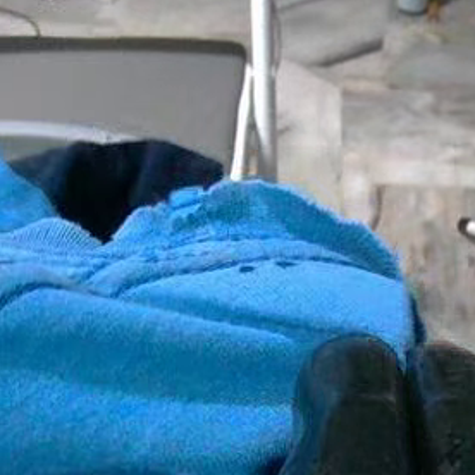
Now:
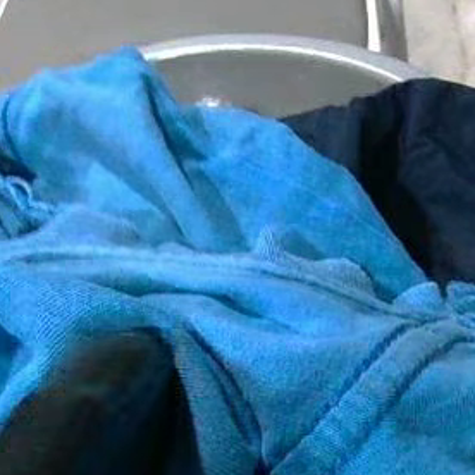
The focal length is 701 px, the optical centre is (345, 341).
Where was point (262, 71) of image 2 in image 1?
hidden
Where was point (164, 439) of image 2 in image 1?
on the gripper
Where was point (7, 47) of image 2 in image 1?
out of view
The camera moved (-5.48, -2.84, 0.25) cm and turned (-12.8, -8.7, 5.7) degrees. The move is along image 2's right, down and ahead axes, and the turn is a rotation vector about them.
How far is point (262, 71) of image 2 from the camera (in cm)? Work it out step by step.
Match in image 1: hidden, so can't triangulate
Estimated depth: about 35.5 cm
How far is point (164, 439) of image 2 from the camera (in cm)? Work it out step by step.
Match in image 1: it moves with the camera, so can't triangulate
Estimated depth: about 9.2 cm
